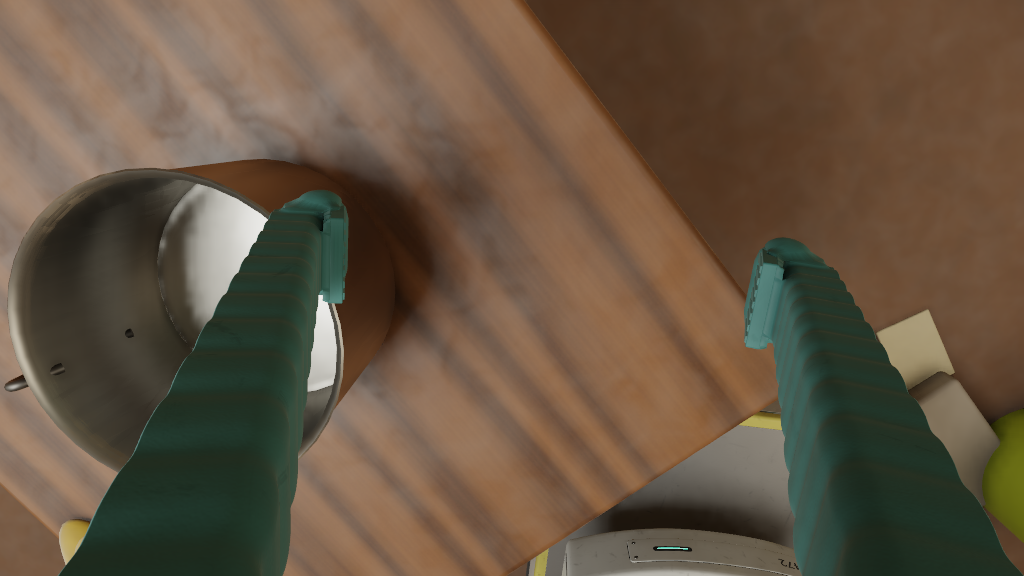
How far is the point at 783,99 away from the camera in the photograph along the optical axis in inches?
38.07

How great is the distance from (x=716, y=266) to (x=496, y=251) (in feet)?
0.511

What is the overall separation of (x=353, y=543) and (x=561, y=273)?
0.287 metres

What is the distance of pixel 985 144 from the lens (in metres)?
0.966

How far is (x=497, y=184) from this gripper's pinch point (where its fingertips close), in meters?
0.144

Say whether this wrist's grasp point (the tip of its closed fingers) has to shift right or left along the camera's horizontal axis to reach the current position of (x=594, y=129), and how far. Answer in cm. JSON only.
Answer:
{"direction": "right", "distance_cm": 3.9}

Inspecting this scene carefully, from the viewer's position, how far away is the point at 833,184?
3.266 ft

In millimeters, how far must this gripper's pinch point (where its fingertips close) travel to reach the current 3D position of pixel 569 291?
149

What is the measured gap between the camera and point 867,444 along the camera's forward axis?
116 millimetres

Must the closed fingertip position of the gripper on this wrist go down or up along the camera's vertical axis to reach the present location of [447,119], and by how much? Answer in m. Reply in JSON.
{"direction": "up", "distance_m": 0.102}

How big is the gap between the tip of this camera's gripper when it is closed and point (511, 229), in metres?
0.140

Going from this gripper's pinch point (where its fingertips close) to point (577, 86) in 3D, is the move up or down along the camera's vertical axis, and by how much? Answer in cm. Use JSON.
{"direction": "up", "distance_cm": 12.1}

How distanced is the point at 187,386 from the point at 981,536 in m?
0.132

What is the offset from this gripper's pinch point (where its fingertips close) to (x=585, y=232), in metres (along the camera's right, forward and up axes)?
(0.035, 0.134, 0.026)

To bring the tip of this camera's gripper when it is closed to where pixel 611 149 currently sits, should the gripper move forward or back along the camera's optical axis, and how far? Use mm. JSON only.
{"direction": "forward", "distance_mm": 118}

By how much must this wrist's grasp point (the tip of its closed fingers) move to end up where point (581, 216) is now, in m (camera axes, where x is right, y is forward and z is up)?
(0.032, 0.131, 0.037)

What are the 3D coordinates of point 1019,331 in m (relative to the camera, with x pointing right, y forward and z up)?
(0.850, 1.039, -0.073)

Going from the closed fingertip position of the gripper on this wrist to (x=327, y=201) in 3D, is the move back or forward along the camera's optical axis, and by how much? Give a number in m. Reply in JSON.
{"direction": "back", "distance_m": 0.023}

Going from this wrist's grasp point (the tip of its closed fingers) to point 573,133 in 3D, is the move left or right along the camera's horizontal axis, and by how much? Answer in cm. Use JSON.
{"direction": "right", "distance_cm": 2.5}

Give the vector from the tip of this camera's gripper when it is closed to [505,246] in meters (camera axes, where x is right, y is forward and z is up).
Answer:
(-0.022, 0.140, 0.017)
